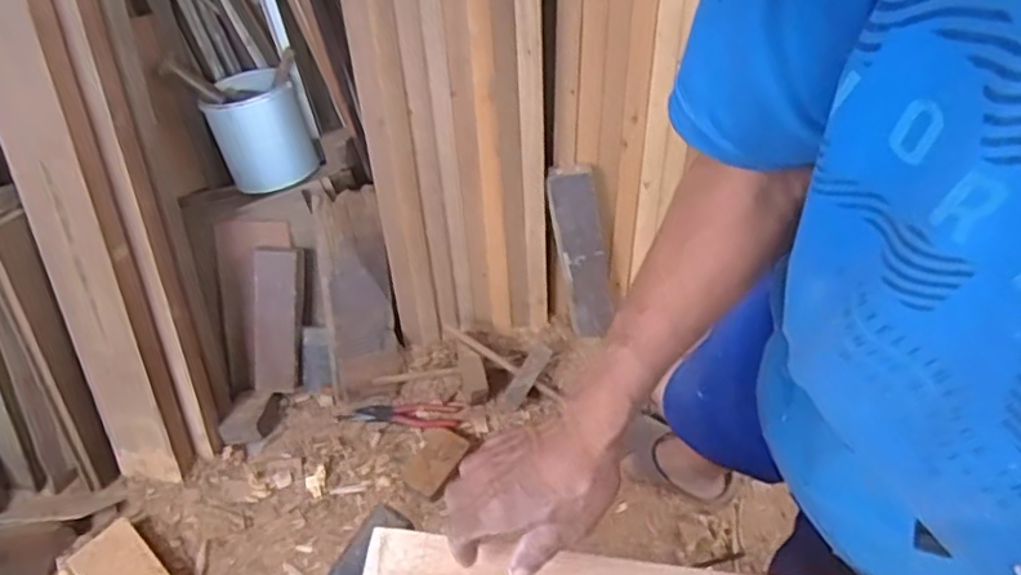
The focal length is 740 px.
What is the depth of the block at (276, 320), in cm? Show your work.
Endpoints: (278, 247), (278, 393)
Actual span ≈ 27.4 cm
Apparent span = 393 - 247 = 146 px
Depth = focal length · actual span / apparent span = 740 · 27.4 / 146 = 138.9 cm
